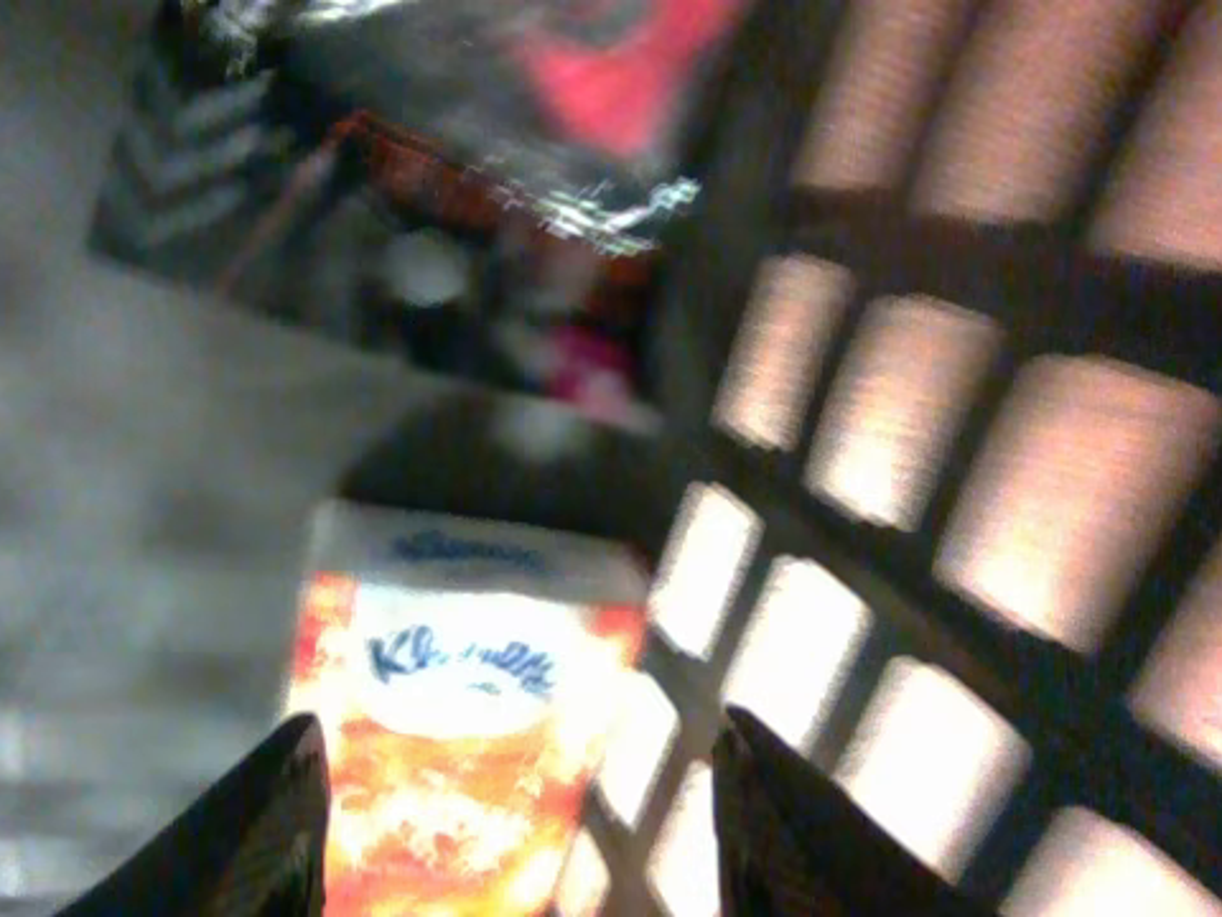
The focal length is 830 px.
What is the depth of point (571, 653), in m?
0.130
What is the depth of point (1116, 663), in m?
0.073
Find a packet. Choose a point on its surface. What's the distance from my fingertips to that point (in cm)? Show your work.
Where the fingertips would meet: at (517, 753), depth ≈ 9.5 cm
Packet: at (469, 620), depth ≈ 12.4 cm
Ahead = object depth - fingertip depth = 12.4 - 9.5 = 2.9 cm
Right of the fingertips ≈ -0.7 cm
Down from the fingertips ≈ -1.0 cm
Straight-line distance = sqrt(ahead^2 + right^2 + down^2) = sqrt(2.9^2 + (-0.7)^2 + (-1.0)^2) = 3.1 cm
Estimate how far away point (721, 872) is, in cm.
8.9
